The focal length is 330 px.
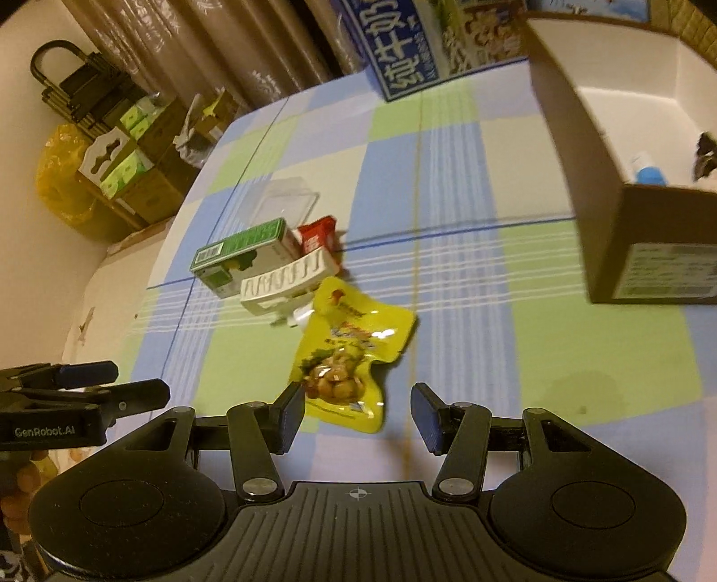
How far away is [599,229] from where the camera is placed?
167 mm

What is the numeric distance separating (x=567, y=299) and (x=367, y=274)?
0.561 feet

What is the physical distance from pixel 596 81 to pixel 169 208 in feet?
4.452

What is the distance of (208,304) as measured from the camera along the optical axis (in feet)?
1.210

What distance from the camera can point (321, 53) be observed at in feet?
3.872

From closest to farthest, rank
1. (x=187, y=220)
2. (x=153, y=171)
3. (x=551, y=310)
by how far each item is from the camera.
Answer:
1. (x=551, y=310)
2. (x=187, y=220)
3. (x=153, y=171)

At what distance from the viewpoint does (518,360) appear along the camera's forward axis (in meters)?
0.212

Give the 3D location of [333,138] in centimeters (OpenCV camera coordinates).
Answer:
(-3.5, -24.7, 43.7)

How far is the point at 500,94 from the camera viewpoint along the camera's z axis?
1.173ft

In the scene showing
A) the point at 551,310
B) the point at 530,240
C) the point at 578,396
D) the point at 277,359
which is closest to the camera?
the point at 578,396

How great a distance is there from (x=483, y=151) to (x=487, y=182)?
5.5 centimetres

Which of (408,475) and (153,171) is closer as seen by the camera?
(408,475)

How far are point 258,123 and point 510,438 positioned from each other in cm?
68.9

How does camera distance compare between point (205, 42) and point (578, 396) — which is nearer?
point (578, 396)

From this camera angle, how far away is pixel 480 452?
70mm

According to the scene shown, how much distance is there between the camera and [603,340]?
189mm

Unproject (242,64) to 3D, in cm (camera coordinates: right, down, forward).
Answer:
(-56.3, -120.3, 124.8)

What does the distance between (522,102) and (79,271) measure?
1853mm

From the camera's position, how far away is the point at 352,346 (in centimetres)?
24.7

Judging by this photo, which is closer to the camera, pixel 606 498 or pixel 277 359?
pixel 606 498

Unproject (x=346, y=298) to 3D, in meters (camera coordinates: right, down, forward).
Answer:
(-0.009, -0.010, 0.266)

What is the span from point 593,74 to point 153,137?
4.239 ft

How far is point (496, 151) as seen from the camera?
0.310 meters
